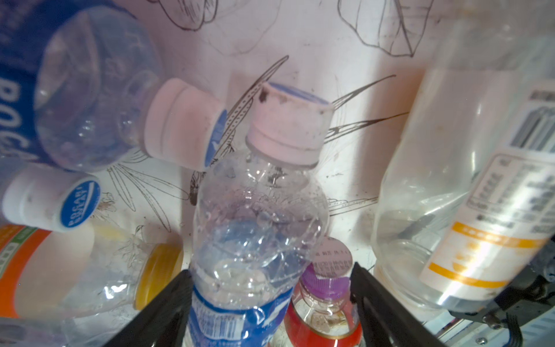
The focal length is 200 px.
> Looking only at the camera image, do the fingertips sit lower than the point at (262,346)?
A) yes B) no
B)
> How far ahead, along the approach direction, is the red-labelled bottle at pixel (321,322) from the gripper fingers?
0.009 meters
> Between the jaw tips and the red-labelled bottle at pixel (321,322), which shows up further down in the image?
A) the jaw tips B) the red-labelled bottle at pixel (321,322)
B)
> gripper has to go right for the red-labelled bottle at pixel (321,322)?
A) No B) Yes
B)
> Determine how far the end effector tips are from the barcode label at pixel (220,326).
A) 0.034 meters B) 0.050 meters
A)
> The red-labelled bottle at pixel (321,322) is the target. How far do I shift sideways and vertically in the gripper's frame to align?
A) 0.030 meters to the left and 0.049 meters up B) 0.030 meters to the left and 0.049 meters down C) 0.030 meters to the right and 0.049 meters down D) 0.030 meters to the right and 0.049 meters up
C)
